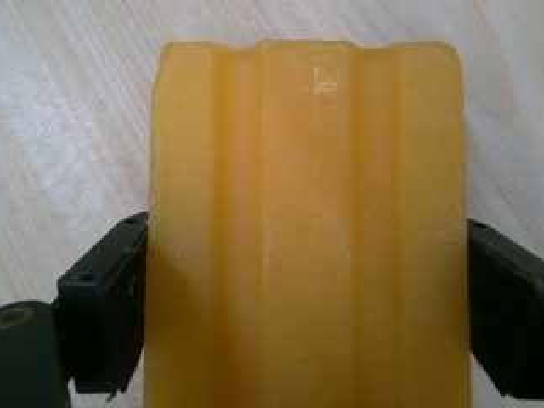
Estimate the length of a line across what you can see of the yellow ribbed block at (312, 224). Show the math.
Actual size ≈ 6.7 cm
Edge pixels: (150, 224), (464, 224)
Size in the image = 464 − 150 = 314 px
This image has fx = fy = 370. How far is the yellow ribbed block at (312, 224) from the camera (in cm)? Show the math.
Distance = focal length × actual size ÷ size in the image = 370 × 6.7 ÷ 314 = 7.9 cm
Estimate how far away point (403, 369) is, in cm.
7.5
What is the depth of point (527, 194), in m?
0.110
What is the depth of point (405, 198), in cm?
7.6
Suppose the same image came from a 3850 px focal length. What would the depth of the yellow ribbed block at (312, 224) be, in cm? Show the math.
Distance = focal length × actual size ÷ size in the image = 3850 × 6.7 ÷ 314 = 82.1 cm
